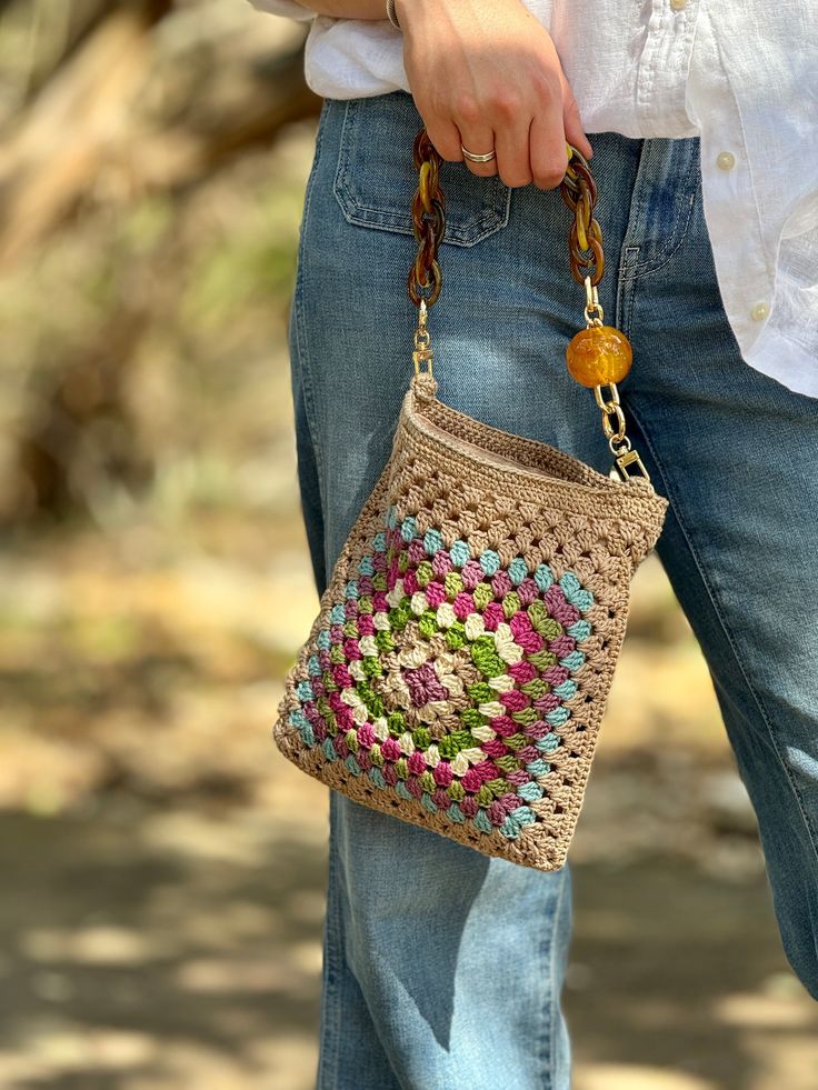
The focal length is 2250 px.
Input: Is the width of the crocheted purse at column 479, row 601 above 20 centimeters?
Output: Nope
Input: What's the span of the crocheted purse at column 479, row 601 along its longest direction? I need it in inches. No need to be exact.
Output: Roughly 14 inches
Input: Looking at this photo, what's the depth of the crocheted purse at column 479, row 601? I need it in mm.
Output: Roughly 1125 millimeters
